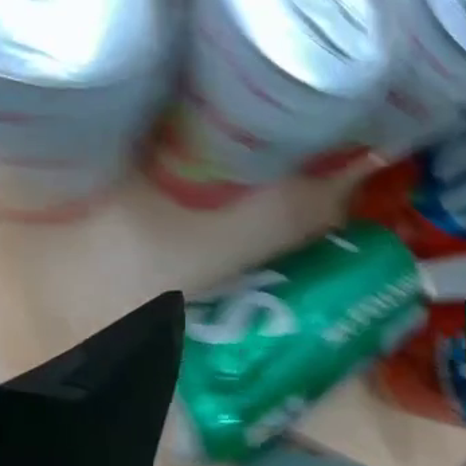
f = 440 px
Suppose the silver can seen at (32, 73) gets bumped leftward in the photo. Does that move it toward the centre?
no
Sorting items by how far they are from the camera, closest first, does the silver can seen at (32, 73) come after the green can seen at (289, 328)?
no
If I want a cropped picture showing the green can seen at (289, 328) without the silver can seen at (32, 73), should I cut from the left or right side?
left
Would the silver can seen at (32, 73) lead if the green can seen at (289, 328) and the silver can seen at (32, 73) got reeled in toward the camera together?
yes
